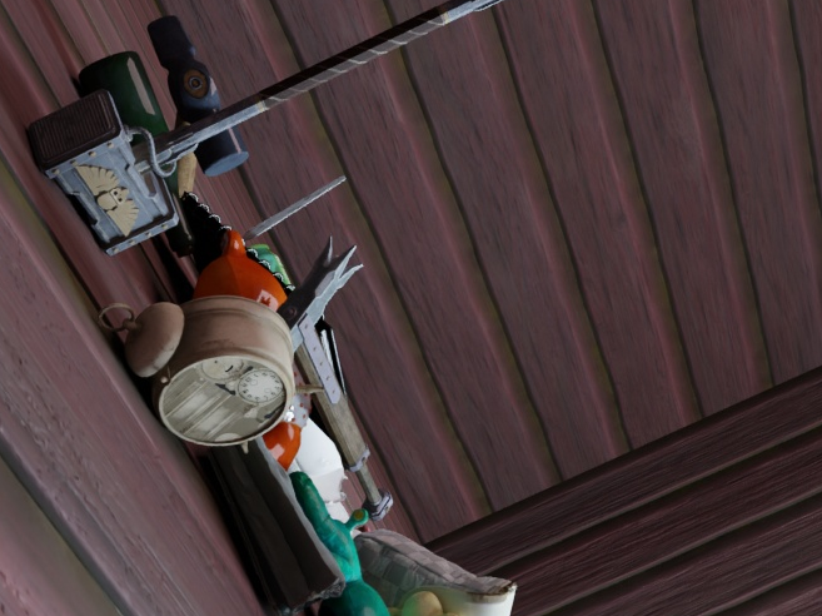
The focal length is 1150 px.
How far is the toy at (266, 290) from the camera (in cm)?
90.9
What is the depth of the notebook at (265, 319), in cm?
102.2
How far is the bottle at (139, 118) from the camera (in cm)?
98.3
